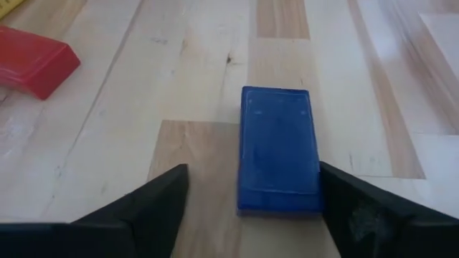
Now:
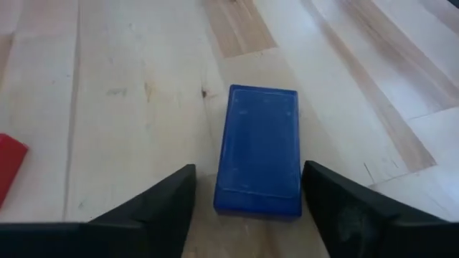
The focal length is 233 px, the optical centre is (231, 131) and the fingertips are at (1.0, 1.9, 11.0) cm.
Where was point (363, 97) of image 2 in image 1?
[375, 102]
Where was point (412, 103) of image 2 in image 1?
[424, 120]
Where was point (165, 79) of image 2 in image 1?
[200, 40]
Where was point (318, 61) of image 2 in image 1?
[343, 61]
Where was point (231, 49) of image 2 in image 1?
[265, 31]
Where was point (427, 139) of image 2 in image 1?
[425, 155]
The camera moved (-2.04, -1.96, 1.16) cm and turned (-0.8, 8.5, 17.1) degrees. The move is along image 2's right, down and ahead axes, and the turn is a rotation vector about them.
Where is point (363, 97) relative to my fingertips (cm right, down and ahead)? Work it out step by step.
In image 1: (375, 102)
Lens distortion: small
With the camera's turn undone = (375, 102) rotated by (0.8, -8.5, -17.1) degrees = (318, 68)
Shift in x = 318 - 363 = -45 px
Pixels from centre = 318 - 231 = 87 px
Depth = (focal length * move right - pixels from centre * move ahead) / shift = (233 * (-2.04) - 87 * 1.16) / (-45) = (-475.32 - 100.92) / (-45) = -576.24 / (-45) = 12.8 cm
Right of the camera = (x - centre x) * depth / focal length = (363 - 231) * 12.8 / 233 = 7.3 cm
Down from the camera = (y - centre y) * depth / focal length = (97 - 131) * 12.8 / 233 = -1.9 cm
From the fingertips = (right, down, depth) - fingertips = (7.3, -1.9, 12.8) - (1.0, 1.9, 11.0) = (6.3, -3.8, 1.8) cm
Between the fingers? no
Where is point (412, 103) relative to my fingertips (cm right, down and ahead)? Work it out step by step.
In image 1: (424, 120)
Lens distortion: small
With the camera's turn undone = (424, 120) rotated by (0.8, -8.5, -17.1) degrees = (362, 72)
Shift in x = 362 - 412 = -50 px
Pixels from centre = 362 - 231 = 131 px
Depth = (focal length * move right - pixels from centre * move ahead) / shift = (233 * (-2.04) - 131 * 1.16) / (-50) = (-475.32 - 151.96) / (-50) = -627.28 / (-50) = 12.5 cm
Right of the camera ≈ 9.9 cm
Down from the camera ≈ -1.5 cm
From the fingertips = (right, down, depth) - fingertips = (9.9, -1.5, 12.5) - (1.0, 1.9, 11.0) = (8.9, -3.4, 1.5) cm
Between the fingers? no
